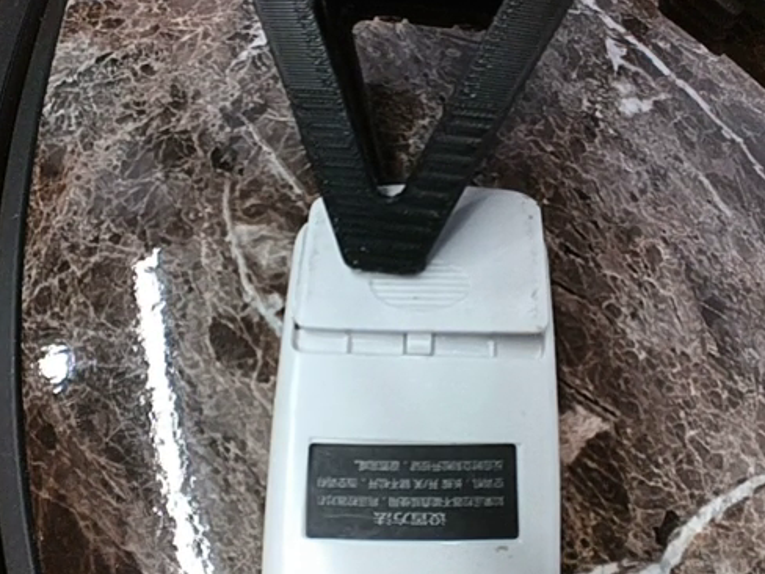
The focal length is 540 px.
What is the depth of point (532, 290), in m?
0.102
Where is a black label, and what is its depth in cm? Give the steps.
Position in the image: (369, 491)
Edge pixels: (308, 491), (516, 493)
Apparent span = √((516 - 308)² + (493 - 491)²) = 208 px
True span ≈ 3.6 cm
Distance from the camera = focal length × true span / apparent span = 540 × 3.6 / 208 = 9.3 cm
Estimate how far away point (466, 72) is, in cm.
8.3
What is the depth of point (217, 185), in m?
0.132
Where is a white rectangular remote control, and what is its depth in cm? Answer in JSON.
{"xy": [411, 534], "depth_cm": 8.7}
